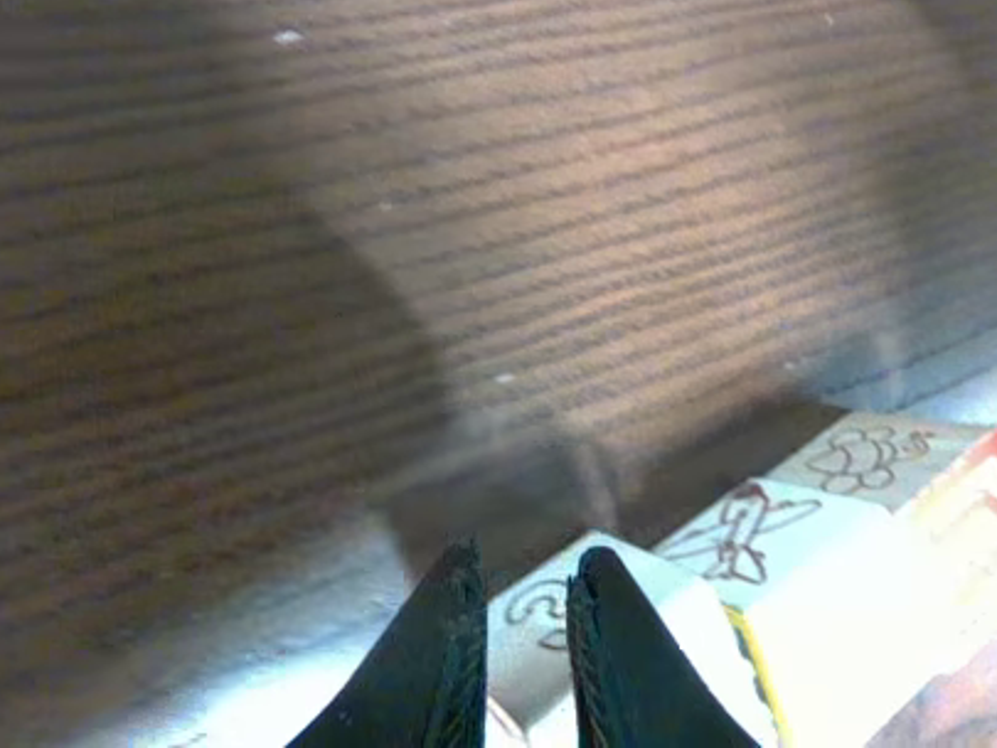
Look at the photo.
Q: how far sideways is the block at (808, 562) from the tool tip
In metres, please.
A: It comes to 0.041 m right.
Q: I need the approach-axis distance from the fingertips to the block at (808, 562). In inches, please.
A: 0.6 in ahead.
